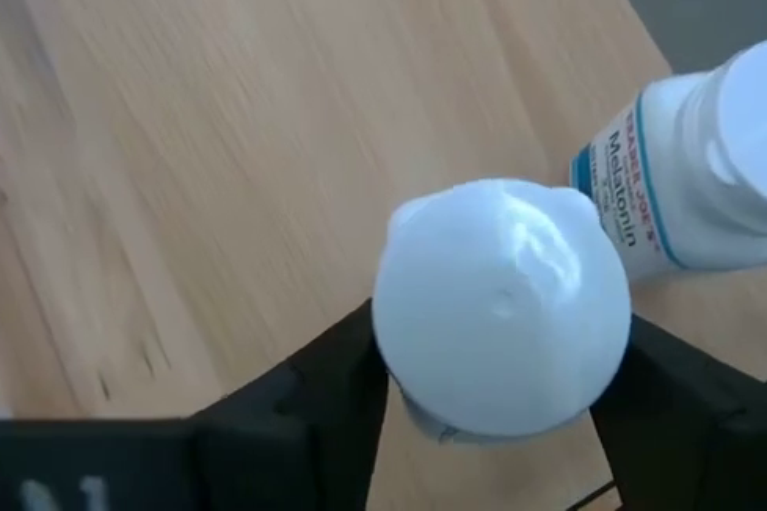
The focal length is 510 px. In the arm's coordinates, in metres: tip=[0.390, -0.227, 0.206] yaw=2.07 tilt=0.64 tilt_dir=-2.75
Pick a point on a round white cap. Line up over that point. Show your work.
Round white cap: at (499, 323)
Going straight down, the gripper lands at: (482, 319)
Gap right in the picture ~ -0.005 m (as if seen from straight overhead; perspective puts the point's pixel right of the landing spot)
Gap up in the picture ~ -0.004 m
Picture right, in the arm's axes = (cos(yaw), sin(yaw)) = (cos(2.07), sin(2.07)) = (-0.479, 0.878)
Picture up, in the arm's axes = (-sin(yaw), cos(yaw)) = (-0.878, -0.479)
Move = gap right * picture right + gap up * picture up = -0.005 * (-0.479, 0.878) + (-0.004) * (-0.878, -0.479) = (0.006, -0.002) m
New position = tip + move = (0.390, -0.227) + (0.006, -0.002) = (0.396, -0.229) m
Length of the move = sqrt(0.006**2 + (-0.002)**2) = 0.006 m
Lined up before the move (within 0.02 m)? 0.006 < 0.02, so yes
